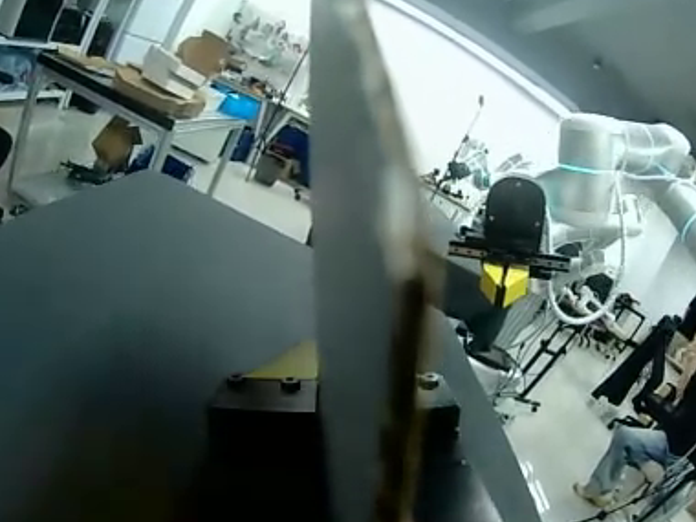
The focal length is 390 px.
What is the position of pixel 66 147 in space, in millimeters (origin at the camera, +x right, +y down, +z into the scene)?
(-1957, -719, 2069)

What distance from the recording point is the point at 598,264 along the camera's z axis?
62.07 inches

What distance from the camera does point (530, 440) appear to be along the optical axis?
6.254 ft

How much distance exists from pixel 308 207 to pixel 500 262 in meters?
3.500

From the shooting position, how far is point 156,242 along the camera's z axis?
481 millimetres

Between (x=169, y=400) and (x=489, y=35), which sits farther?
(x=489, y=35)

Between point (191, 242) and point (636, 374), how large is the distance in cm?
333.9

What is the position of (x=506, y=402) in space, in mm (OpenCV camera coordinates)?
(894, 826, 1966)

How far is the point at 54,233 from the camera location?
0.362m

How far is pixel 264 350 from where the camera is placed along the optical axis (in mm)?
421

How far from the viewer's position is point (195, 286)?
0.450 meters

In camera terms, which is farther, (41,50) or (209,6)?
(209,6)

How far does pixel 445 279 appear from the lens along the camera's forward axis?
4.238ft

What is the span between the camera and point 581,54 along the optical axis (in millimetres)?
3791

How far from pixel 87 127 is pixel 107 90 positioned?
202.7 centimetres

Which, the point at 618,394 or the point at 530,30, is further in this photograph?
the point at 530,30

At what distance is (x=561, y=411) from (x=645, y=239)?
3592 millimetres

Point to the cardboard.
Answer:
(363,211)
